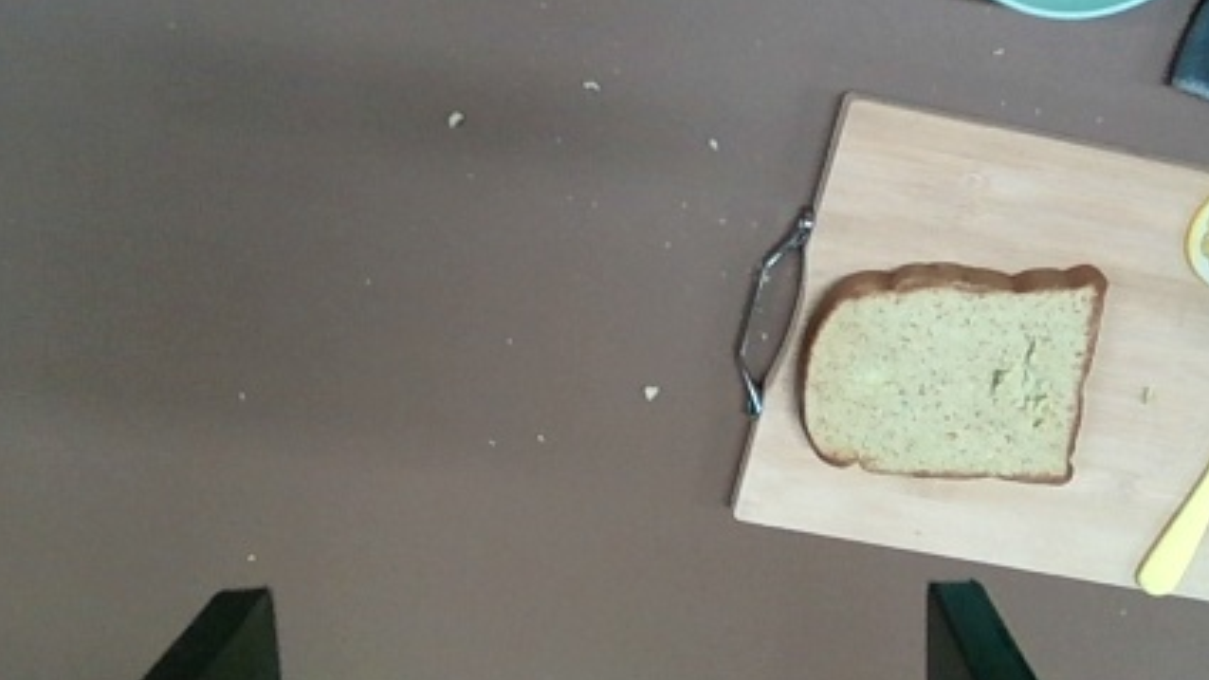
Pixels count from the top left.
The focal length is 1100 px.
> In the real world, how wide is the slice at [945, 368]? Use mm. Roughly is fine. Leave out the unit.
137
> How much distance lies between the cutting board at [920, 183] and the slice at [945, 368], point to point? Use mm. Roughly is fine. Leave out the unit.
91
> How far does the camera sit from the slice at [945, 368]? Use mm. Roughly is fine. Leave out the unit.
531
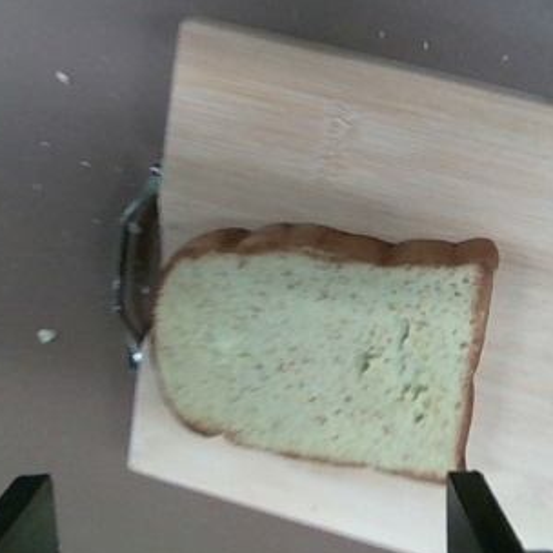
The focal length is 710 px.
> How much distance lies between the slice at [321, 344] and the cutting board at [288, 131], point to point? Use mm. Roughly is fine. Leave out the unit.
90
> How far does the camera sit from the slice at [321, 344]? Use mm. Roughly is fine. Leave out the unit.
297
